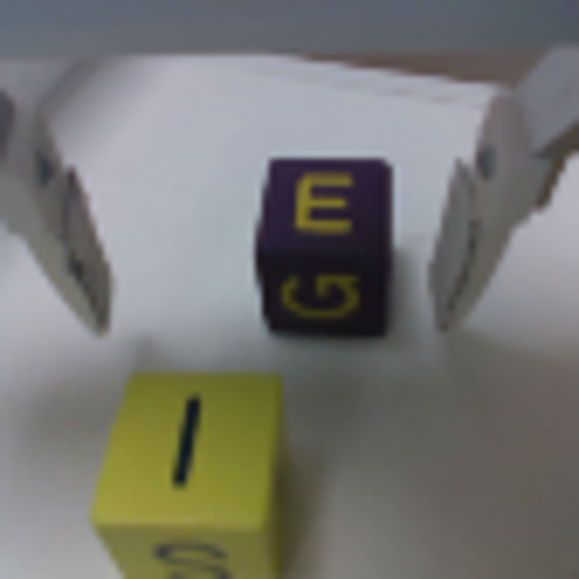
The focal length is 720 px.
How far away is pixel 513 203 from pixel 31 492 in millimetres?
130

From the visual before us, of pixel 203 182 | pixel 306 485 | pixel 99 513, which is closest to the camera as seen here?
pixel 99 513

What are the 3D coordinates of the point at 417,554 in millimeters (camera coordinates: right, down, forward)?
(26, 58, 160)

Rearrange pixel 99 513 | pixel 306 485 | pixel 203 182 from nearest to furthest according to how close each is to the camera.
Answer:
pixel 99 513 < pixel 306 485 < pixel 203 182

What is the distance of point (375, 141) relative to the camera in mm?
255

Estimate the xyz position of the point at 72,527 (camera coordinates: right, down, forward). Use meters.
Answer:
(-0.051, 0.054, 0.167)

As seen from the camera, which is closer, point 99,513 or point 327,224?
point 99,513

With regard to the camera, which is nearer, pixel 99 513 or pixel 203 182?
pixel 99 513

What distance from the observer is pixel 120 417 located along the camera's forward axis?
0.475 ft

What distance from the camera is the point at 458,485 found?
0.558 ft

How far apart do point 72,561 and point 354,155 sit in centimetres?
15.6

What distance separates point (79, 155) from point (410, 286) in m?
0.128

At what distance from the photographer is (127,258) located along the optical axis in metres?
0.222

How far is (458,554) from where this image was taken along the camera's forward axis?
160mm

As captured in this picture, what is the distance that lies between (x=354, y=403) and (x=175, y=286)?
2.58 inches

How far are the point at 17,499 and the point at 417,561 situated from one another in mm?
93

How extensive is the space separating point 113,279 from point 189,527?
10.3 cm

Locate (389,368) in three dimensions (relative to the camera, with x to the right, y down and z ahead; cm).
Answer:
(2.5, 2.1, 19.3)

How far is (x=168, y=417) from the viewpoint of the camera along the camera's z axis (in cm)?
14.4

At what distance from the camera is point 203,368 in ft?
0.639

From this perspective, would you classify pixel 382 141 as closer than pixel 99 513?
No

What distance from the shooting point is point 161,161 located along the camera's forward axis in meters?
0.252

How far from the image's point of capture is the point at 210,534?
13.2 centimetres
